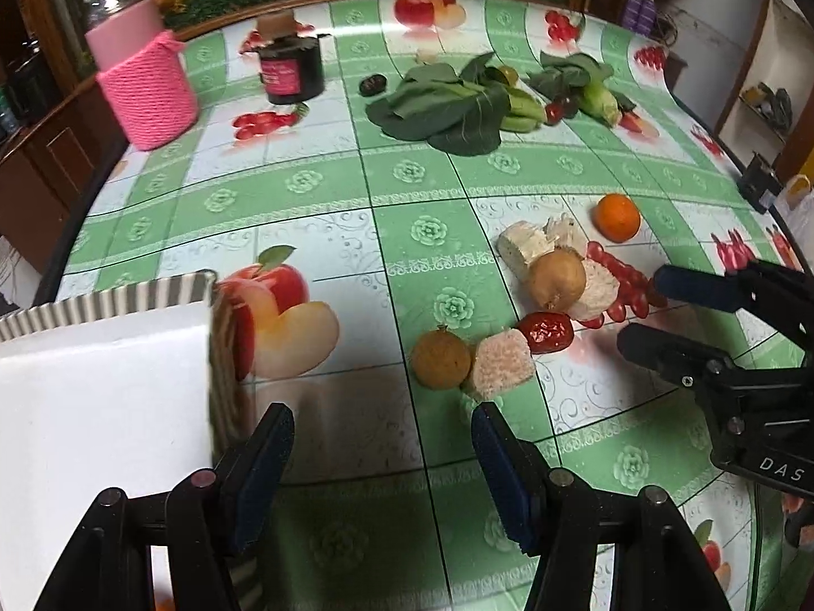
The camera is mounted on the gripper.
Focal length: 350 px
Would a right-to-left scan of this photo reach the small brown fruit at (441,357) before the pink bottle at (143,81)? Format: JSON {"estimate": "yes"}
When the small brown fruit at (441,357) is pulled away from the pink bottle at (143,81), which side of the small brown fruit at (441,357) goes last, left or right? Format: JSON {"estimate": "left"}
